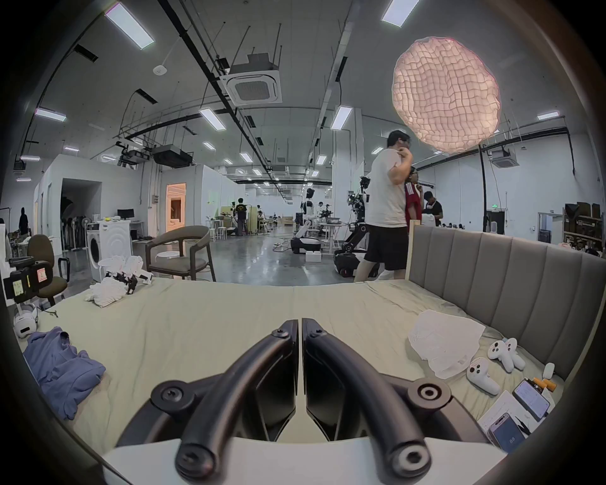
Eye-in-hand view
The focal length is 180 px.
Which lies at a shorter distance from the camera: the spot at pixel 436,246 or the spot at pixel 339,120? -> The spot at pixel 436,246.
Which lies at a shorter distance from the camera: the spot at pixel 354,263 or the spot at pixel 270,259? -> The spot at pixel 354,263.
Which lies at a shorter distance from the camera: the spot at pixel 295,196 or the spot at pixel 271,327? -> The spot at pixel 271,327.
